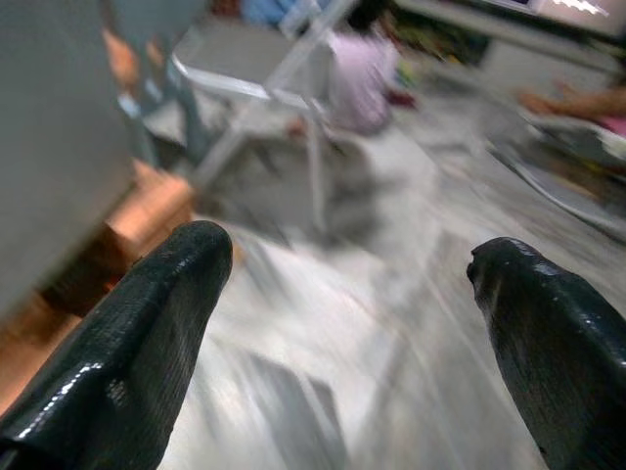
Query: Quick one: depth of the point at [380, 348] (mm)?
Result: 926
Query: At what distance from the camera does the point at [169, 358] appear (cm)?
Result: 7.0
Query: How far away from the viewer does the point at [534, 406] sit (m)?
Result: 0.077
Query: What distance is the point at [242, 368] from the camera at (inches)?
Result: 33.4
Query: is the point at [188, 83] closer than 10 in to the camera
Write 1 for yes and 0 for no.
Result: 0
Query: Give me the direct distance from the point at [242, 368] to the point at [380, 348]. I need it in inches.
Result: 12.7
